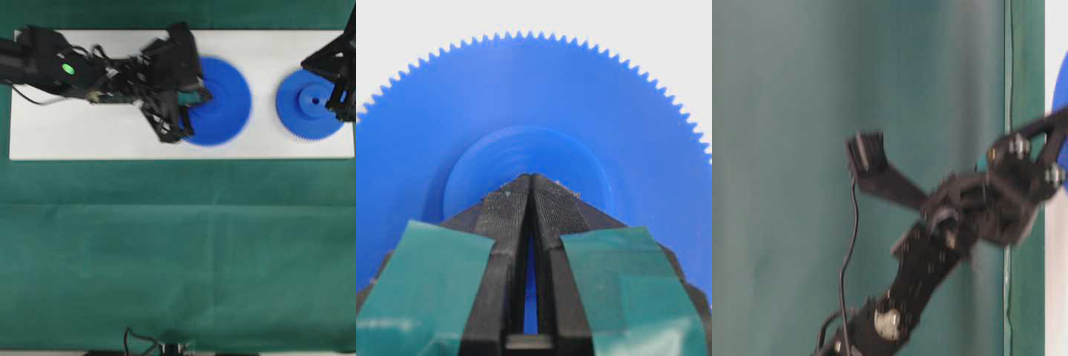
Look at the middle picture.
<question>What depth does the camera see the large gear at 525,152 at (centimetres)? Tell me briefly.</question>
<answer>From the viewpoint of this photo, the large gear at 525,152 is 15.8 cm away.</answer>
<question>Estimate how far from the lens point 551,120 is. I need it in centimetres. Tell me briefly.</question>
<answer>Point 551,120 appears at a camera distance of 16.1 cm.</answer>
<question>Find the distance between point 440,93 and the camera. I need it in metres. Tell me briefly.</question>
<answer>Point 440,93 is at a depth of 0.157 m.</answer>
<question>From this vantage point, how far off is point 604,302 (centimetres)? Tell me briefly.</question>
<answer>The distance between the lens and point 604,302 is 7.1 cm.</answer>
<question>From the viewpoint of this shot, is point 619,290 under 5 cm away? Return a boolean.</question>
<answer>False</answer>
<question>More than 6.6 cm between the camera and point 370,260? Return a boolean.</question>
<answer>True</answer>
